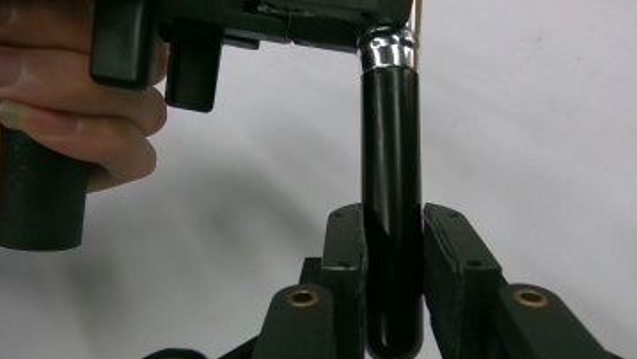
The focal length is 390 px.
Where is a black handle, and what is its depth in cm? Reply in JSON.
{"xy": [43, 178], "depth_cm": 12.0}
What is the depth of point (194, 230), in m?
0.215
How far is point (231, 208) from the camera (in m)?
0.222
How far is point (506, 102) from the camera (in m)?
0.257
